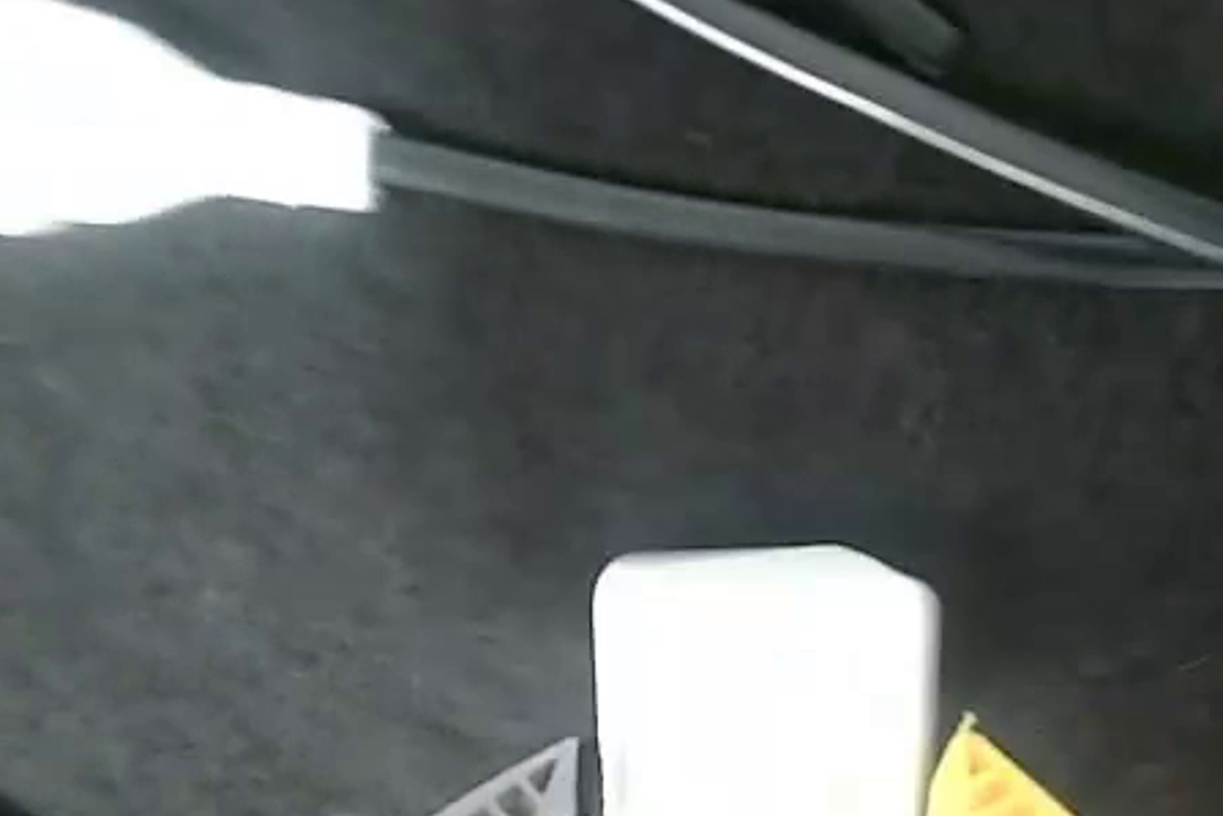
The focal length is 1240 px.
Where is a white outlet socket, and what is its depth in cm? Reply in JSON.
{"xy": [765, 800], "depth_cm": 11.8}
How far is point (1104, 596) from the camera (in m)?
0.134
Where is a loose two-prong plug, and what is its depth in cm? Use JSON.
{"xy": [116, 129], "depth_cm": 12.9}
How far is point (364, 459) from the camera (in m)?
0.142
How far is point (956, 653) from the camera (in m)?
0.138
